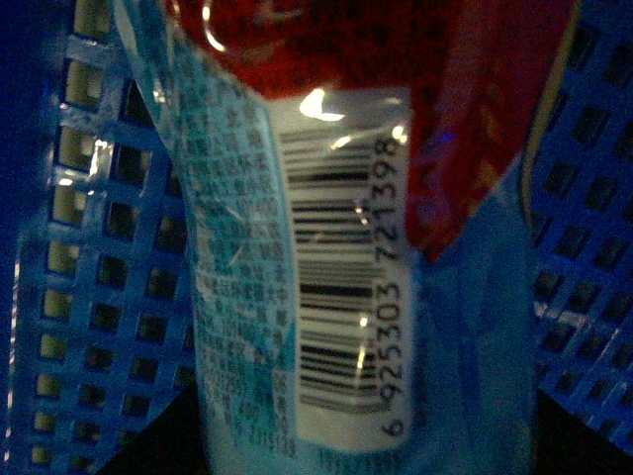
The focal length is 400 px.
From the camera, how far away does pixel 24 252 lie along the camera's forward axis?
101 millimetres

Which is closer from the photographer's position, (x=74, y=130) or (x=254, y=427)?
(x=254, y=427)

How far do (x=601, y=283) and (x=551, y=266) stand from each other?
0.020 metres

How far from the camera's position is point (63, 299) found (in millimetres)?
107

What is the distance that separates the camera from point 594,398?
0.137 metres

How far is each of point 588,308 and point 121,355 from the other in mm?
144

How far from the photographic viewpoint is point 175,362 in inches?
4.60

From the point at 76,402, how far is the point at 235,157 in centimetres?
10.2

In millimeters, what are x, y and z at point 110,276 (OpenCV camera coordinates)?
(-56, 9, 106)

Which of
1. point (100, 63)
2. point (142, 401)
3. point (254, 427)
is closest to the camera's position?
point (254, 427)

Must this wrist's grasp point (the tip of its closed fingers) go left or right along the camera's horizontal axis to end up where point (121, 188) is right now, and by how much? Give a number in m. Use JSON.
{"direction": "left", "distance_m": 0.057}

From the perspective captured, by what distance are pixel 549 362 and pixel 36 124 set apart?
0.162 metres

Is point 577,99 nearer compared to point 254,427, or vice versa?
point 254,427

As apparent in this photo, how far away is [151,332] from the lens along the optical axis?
113 millimetres

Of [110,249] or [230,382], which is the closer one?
[230,382]

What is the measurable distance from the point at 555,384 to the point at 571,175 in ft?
0.236

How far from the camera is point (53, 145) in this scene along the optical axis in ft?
0.305

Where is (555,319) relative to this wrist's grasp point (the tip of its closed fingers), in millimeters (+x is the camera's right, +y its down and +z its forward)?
(67, 2, 23)

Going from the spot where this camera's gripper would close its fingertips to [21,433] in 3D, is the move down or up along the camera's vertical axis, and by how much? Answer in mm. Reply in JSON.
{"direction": "down", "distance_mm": 36}

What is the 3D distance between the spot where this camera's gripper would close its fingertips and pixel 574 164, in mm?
76

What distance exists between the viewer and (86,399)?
11.8cm

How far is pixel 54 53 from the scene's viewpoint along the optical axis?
86 mm

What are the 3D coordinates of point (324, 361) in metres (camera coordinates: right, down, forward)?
(0.001, 0.018, 0.060)

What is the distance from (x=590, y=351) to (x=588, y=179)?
0.060 meters

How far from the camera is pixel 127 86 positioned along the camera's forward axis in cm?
9.0

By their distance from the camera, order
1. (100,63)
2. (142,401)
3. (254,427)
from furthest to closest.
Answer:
(142,401) > (100,63) > (254,427)

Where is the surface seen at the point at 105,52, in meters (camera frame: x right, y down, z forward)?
(-0.047, -0.042, 0.087)
